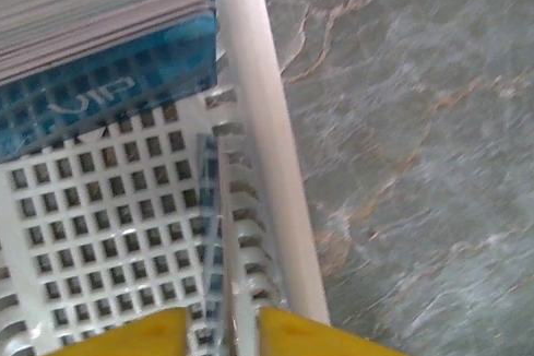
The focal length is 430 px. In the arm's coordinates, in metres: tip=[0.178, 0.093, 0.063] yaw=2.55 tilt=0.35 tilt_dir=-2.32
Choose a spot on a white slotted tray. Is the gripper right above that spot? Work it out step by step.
White slotted tray: at (13, 261)
Spot straight below the gripper: (218, 261)
Gap right in the image ≈ -0.066 m
Gap up in the image ≈ 0.000 m
Image right, in the arm's axes = (cos(yaw), sin(yaw)) = (cos(2.55), sin(2.55)) = (-0.830, 0.558)
Image up, in the arm's axes = (-sin(yaw), cos(yaw)) = (-0.558, -0.830)
Move = gap right × image right + gap up × image up = -0.066 × (-0.830, 0.558) + 0.000 × (-0.558, -0.830) = (0.055, -0.037) m
Goal = tip + move = (0.178, 0.093) + (0.055, -0.037) = (0.233, 0.056) m
Length of the move = √(0.055² + (-0.037)²) = 0.066 m
Lined up (within 0.02 m)? 0.066 ≥ 0.02, so no
